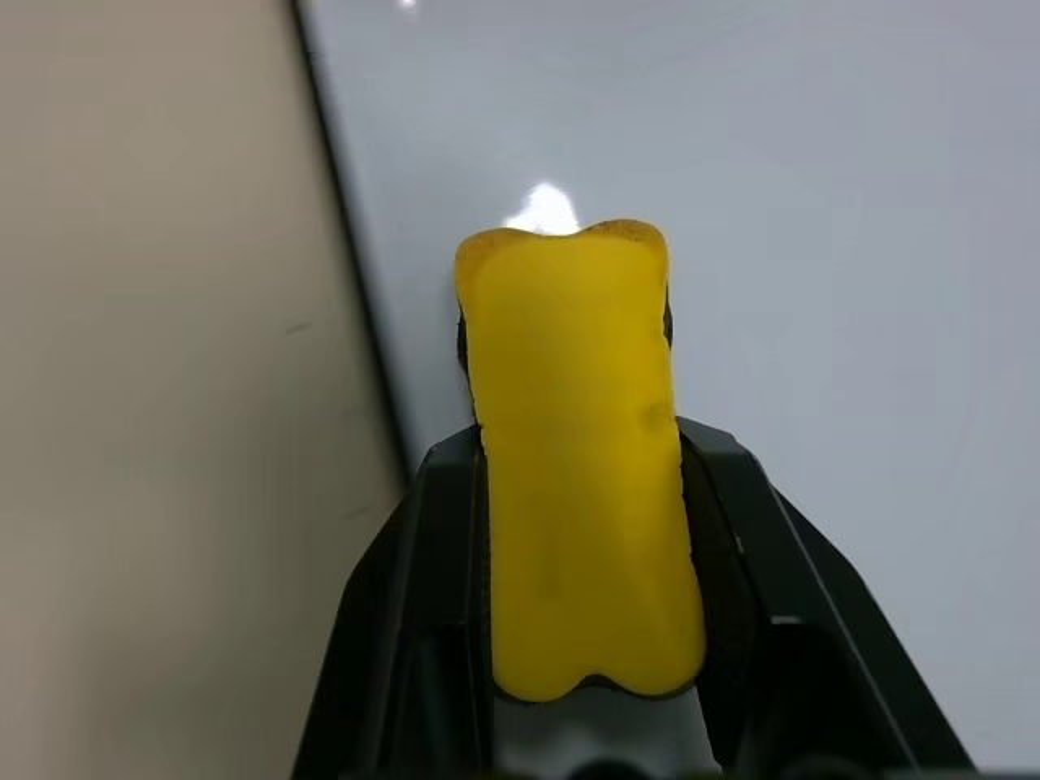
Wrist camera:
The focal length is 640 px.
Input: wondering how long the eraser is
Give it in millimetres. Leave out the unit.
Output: 60
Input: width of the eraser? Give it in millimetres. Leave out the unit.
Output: 25
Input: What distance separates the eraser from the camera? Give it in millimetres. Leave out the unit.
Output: 81
